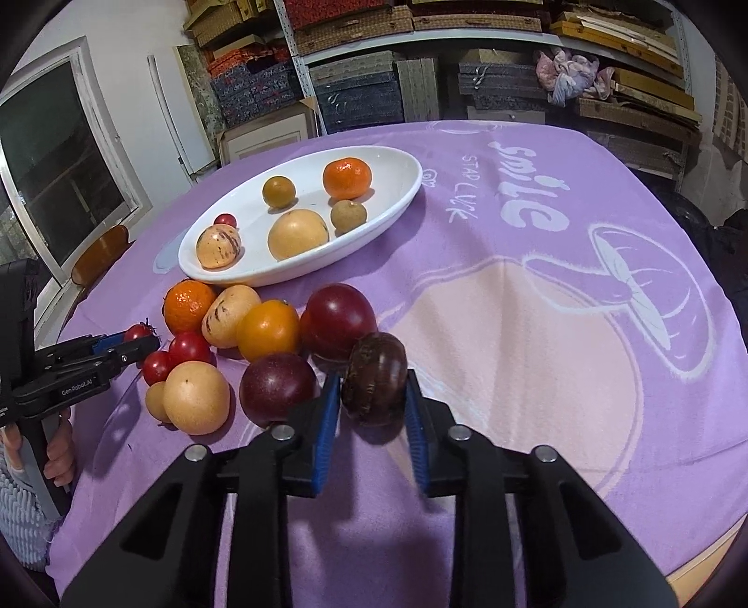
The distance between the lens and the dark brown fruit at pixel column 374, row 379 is eleven centimetres.
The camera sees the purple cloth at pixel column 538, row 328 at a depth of fourteen centimetres.
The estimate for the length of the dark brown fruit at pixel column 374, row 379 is four centimetres.
